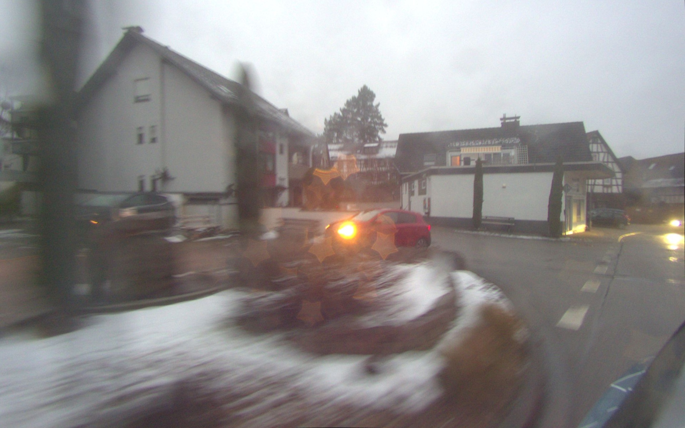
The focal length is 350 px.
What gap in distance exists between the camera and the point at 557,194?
20.3 meters

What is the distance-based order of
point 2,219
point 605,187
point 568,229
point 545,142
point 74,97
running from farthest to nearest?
1. point 605,187
2. point 545,142
3. point 568,229
4. point 2,219
5. point 74,97

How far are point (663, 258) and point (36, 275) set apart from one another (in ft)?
53.8

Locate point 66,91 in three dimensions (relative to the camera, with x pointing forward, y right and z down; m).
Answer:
(3.66, -2.81, -1.18)

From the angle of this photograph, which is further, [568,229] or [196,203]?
[568,229]

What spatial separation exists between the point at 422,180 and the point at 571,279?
21242mm

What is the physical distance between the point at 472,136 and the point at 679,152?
105ft

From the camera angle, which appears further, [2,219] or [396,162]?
[396,162]

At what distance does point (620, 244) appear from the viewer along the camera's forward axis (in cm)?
1676

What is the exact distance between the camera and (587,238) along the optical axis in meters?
19.3

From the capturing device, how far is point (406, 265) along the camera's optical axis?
25.5 ft

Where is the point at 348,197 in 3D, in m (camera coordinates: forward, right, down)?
(51.90, 1.49, -1.71)

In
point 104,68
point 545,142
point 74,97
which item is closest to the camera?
point 104,68

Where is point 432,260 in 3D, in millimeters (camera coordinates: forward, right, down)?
(8597, 2288, 1185)

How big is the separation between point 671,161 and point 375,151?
1705 inches

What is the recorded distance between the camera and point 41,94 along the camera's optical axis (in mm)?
3587

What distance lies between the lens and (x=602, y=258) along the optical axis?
39.0 ft

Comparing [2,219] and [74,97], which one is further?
[2,219]

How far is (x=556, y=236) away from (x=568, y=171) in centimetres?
639

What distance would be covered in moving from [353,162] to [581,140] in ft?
139

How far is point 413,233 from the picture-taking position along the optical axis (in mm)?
11766

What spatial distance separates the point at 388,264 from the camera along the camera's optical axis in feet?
26.4

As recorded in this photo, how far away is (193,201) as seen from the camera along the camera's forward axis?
46.4ft
